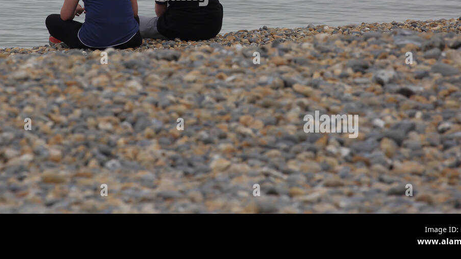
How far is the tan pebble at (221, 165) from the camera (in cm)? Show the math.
Edge pixels: (210, 167), (229, 161)
Real size ≈ 11.6 cm
Apparent size = √((229 - 210)² + (167 - 161)²) = 20 px
Focal length ≈ 1390 px
Distance from the camera = focal length × real size / apparent size = 1390 × 11.6 / 20 = 806.2 cm
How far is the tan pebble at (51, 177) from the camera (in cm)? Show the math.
Edge pixels: (41, 177), (65, 178)
Real size ≈ 13.1 cm
Apparent size = √((65 - 41)² + (178 - 177)²) = 24 px
Distance from the camera = focal length × real size / apparent size = 1390 × 13.1 / 24 = 758.7 cm
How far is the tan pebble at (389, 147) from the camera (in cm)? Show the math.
Edge pixels: (388, 138), (388, 157)
Real size ≈ 11.3 cm
Apparent size = 157 - 138 = 19 px
Distance from the camera = focal length × real size / apparent size = 1390 × 11.3 / 19 = 826.7 cm
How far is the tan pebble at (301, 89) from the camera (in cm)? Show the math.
Edge pixels: (292, 86), (314, 93)
Real size ≈ 15.4 cm
Apparent size = √((314 - 292)² + (93 - 86)²) = 23 px
Distance from the camera = focal length × real size / apparent size = 1390 × 15.4 / 23 = 930.7 cm
